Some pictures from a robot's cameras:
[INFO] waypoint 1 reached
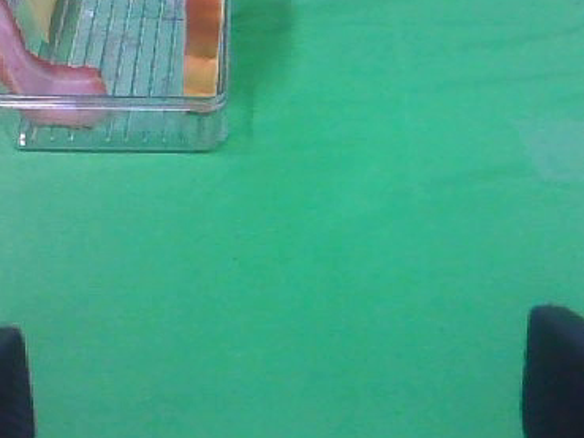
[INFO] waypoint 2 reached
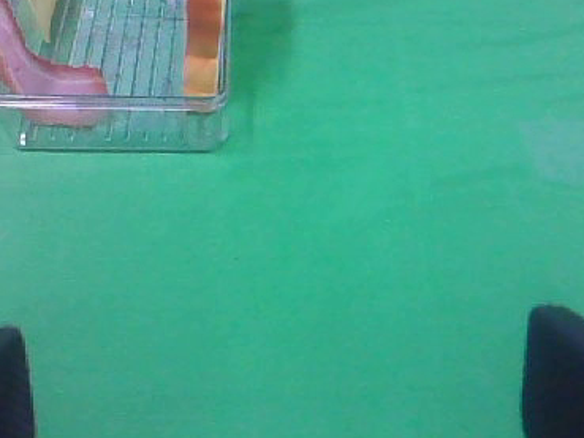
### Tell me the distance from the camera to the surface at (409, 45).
517 mm

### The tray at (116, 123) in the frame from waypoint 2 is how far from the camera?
442 mm

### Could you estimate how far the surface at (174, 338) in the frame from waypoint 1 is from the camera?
384 mm

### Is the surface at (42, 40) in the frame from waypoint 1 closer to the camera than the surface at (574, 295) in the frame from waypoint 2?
no

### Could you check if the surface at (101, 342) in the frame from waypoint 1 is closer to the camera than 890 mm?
yes

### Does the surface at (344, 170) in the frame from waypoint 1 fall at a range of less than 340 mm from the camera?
no

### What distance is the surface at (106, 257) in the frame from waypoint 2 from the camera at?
409 mm

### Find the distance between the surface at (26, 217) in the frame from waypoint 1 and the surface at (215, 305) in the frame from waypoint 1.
116 mm

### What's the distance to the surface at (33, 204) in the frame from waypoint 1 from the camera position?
425 mm

